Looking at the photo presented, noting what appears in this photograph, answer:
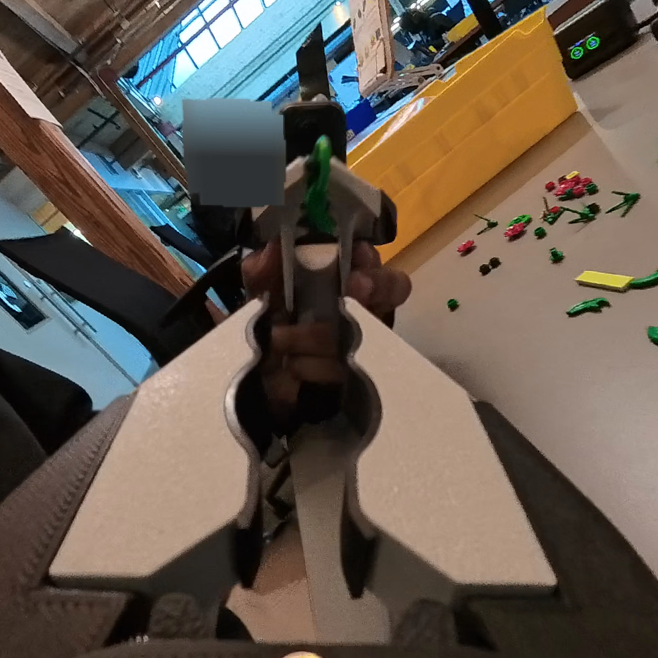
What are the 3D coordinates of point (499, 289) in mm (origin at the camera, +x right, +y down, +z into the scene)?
(109, -25, 325)

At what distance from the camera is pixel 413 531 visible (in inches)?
2.73

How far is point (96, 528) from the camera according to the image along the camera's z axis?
0.220 ft

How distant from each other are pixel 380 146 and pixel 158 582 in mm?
479

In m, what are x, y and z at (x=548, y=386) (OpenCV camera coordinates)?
(0.096, 0.026, 0.223)

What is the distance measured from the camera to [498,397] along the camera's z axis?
238mm

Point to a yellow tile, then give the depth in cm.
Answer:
[603, 280], 25.5 cm

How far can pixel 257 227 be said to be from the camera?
24.6 centimetres

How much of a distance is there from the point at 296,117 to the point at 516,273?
173 millimetres

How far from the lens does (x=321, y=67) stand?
241.9 centimetres

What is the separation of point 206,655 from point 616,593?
0.166 ft

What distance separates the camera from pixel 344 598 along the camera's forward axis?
0.20 meters

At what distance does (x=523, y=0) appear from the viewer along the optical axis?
2719 mm

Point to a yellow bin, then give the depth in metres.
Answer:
(469, 137), 0.504 metres

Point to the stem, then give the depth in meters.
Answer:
(318, 195), 0.185 meters

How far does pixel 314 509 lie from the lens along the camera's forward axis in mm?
260
